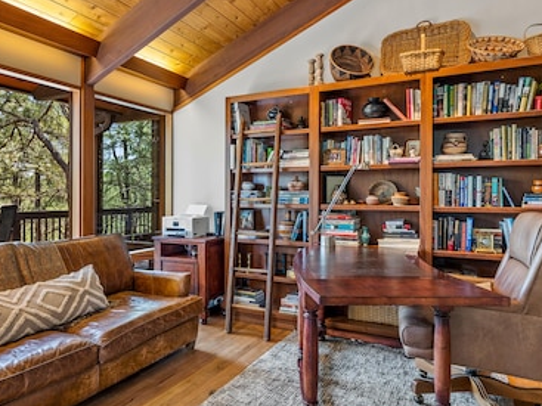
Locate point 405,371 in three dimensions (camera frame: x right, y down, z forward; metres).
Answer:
(0.84, 1.09, 2.94)

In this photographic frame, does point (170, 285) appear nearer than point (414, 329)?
No

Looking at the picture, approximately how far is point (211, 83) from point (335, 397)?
10.7ft

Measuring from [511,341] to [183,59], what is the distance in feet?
12.1

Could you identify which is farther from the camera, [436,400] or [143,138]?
[143,138]

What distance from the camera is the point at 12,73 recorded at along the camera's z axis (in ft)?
9.86

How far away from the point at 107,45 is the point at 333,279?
8.97 ft

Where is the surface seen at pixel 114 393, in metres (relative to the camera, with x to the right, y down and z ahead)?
(-0.93, 1.12, 2.44)

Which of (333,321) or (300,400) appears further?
(333,321)

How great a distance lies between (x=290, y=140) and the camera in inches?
161

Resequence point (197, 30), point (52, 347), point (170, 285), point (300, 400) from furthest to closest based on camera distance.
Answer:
point (197, 30), point (170, 285), point (300, 400), point (52, 347)

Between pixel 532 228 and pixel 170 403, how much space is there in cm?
215

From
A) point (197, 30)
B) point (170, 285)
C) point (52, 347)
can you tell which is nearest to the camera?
point (52, 347)

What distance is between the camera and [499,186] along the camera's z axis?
334 centimetres

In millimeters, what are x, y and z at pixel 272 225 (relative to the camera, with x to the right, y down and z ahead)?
(-8, 184, 3658)

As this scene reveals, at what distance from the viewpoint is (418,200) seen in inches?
141

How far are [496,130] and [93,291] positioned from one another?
303 cm

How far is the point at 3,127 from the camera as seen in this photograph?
14.2 ft

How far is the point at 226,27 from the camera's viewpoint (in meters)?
4.06

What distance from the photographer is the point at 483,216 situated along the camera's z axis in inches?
138

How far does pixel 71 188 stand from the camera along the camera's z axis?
361 centimetres

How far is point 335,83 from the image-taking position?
3648 mm

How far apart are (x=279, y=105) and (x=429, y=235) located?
1.77 m
